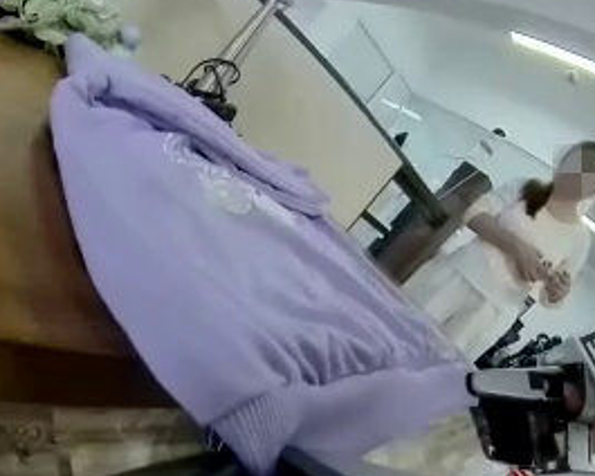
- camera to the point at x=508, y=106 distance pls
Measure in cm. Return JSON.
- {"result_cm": 338.4}
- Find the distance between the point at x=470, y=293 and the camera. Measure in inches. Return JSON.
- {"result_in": 50.9}
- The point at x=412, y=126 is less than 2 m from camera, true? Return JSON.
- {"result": false}
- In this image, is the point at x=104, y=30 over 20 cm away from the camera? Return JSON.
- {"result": true}
